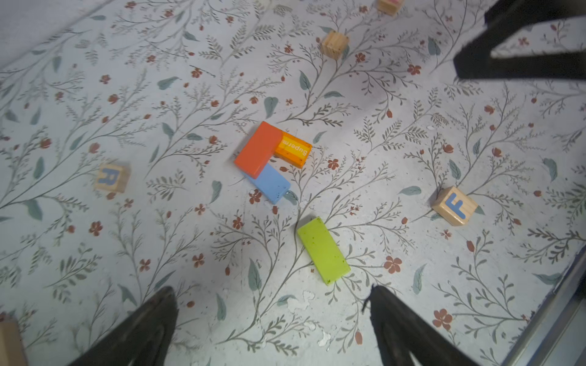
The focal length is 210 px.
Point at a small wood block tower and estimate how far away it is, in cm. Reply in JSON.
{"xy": [452, 205], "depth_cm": 22.3}
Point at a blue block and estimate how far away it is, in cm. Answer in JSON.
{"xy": [271, 183], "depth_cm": 24.0}
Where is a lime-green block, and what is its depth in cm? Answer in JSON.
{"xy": [330, 263], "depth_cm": 21.4}
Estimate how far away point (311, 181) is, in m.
0.254
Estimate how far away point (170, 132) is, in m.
0.283
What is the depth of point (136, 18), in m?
0.349
